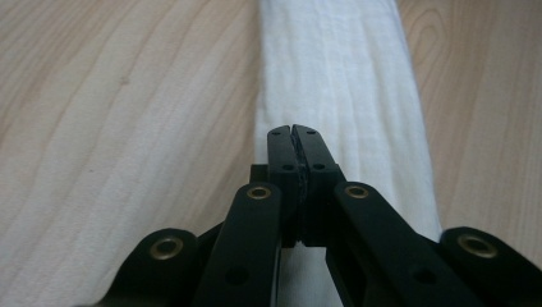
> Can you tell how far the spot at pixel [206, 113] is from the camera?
121 millimetres
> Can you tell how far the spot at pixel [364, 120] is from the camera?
115 millimetres
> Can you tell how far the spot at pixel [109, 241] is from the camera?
99 millimetres
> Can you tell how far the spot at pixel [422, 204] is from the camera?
118 millimetres
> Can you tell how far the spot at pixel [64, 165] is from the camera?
106 millimetres
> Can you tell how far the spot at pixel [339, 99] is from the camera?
118 millimetres
